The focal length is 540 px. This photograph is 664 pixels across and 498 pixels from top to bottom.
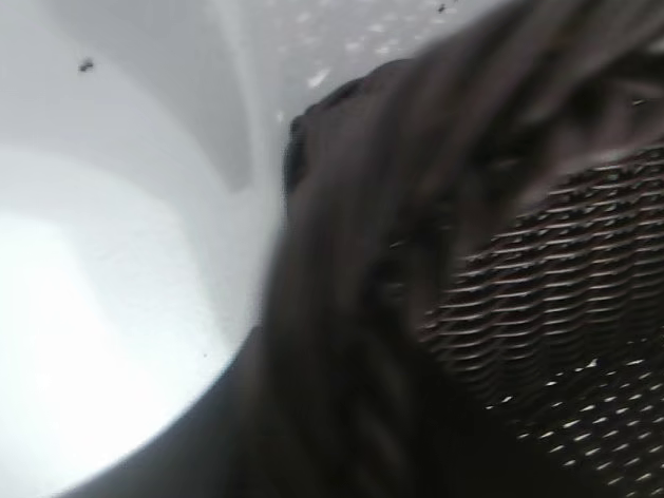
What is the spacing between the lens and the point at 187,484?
0.061 meters

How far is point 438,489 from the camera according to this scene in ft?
0.286

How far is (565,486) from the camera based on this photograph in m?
0.066

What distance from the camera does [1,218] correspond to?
5.04 inches

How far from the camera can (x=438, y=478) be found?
0.087 meters

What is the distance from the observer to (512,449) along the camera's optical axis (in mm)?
76

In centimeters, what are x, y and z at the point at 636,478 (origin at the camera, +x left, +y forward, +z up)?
(-12.7, 23.1, -9.6)

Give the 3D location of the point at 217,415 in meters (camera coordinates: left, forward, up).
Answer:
(0.016, 0.080, -0.024)

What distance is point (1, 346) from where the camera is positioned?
5.50 inches

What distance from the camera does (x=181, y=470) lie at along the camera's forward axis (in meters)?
0.065

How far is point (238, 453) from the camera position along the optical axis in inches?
2.75

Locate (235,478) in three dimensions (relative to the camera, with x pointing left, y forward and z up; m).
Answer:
(0.011, 0.063, -0.026)

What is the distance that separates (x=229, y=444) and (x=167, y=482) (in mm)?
11
